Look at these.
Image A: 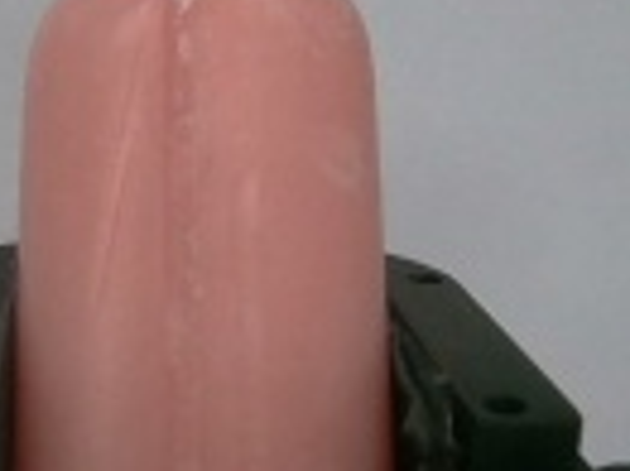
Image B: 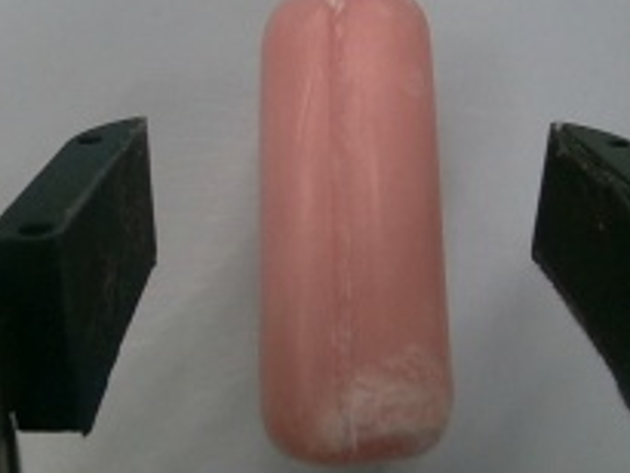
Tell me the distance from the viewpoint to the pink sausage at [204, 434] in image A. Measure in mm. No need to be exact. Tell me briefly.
71 millimeters, roughly.
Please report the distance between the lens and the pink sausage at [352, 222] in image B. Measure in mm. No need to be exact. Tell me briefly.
Close to 103 millimeters.
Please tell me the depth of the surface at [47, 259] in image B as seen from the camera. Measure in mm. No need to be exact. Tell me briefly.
Looks like 73 millimeters.
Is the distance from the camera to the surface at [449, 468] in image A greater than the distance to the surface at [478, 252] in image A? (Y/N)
N.
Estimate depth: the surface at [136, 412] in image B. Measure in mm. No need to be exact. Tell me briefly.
Around 150 millimeters.
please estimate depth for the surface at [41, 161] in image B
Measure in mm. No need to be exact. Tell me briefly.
About 158 millimeters.
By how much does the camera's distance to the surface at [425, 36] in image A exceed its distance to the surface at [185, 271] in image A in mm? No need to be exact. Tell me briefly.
113 millimeters, approximately.
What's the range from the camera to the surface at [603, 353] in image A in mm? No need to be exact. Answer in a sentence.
I'd estimate 173 millimeters.
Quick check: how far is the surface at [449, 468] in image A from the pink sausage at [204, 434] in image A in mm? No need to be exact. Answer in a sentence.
That's roughly 19 millimeters.
